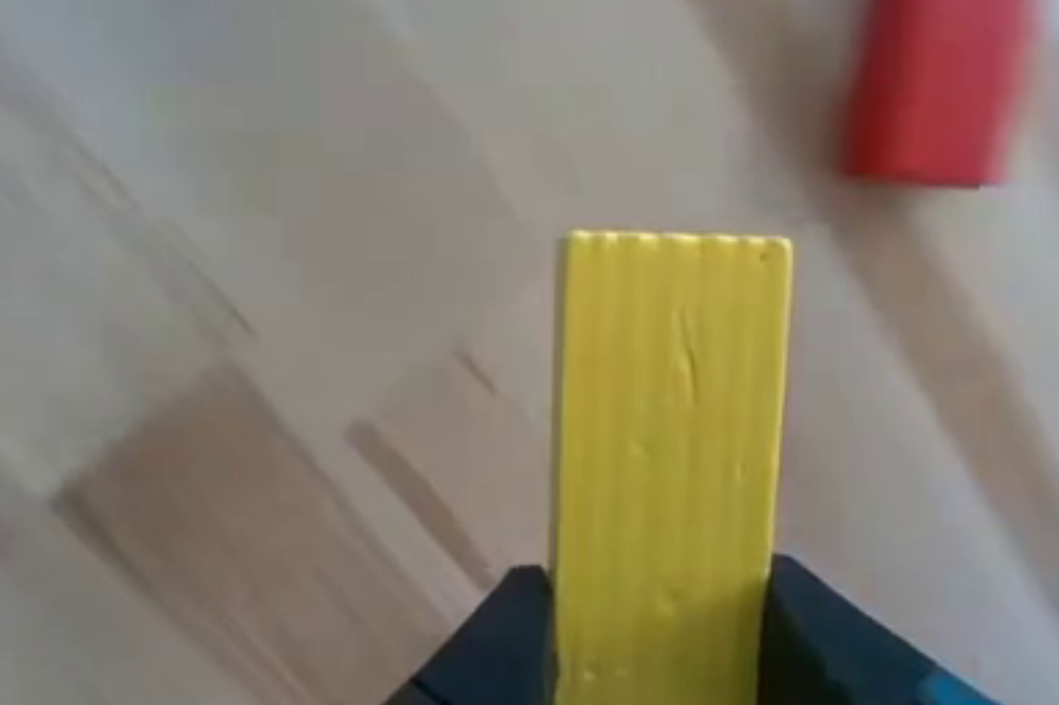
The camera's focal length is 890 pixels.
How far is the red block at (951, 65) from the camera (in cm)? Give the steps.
Real size ~ 2.8 cm
Opposite edges: (862, 47), (1021, 80)
Apparent size = sqrt((1021 - 862)**2 + (80 - 47)**2) = 162 px
Distance = focal length * real size / apparent size = 890 * 2.8 / 162 = 15.4 cm
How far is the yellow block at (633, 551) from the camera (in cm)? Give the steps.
Real size ~ 2.2 cm
Opposite edges: (552, 547), (769, 558)
Apparent size = sqrt((769 - 552)**2 + (558 - 547)**2) = 217 px
Distance = focal length * real size / apparent size = 890 * 2.2 / 217 = 9.0 cm
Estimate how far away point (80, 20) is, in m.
0.136
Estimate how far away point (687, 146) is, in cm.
16.5
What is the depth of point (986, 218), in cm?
18.4
